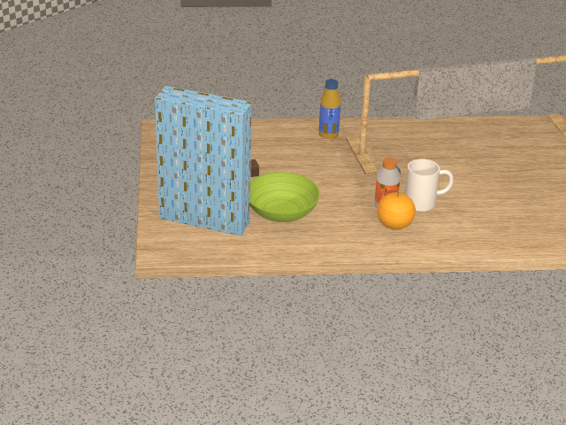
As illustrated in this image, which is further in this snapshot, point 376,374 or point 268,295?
point 268,295

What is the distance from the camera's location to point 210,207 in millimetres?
2623

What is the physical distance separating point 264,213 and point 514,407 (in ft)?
3.758

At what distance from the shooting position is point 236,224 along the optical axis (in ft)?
8.615

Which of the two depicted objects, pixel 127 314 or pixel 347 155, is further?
pixel 127 314

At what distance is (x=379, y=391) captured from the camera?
11.268 ft

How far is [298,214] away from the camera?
8.648 ft

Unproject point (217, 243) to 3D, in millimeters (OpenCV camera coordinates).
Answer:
(-139, 66, 2615)

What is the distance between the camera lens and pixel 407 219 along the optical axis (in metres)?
2.636

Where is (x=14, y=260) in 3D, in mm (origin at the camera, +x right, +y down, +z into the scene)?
(-836, 150, 3872)

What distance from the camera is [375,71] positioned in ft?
16.263

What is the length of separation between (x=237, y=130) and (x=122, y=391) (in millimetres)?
1174

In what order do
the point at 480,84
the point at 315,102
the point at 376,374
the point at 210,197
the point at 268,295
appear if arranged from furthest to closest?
the point at 315,102, the point at 268,295, the point at 376,374, the point at 480,84, the point at 210,197

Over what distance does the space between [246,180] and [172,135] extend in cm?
17.9

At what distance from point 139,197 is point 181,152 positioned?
0.753ft

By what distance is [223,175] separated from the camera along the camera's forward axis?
8.421 feet

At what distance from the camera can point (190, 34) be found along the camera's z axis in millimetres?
5175
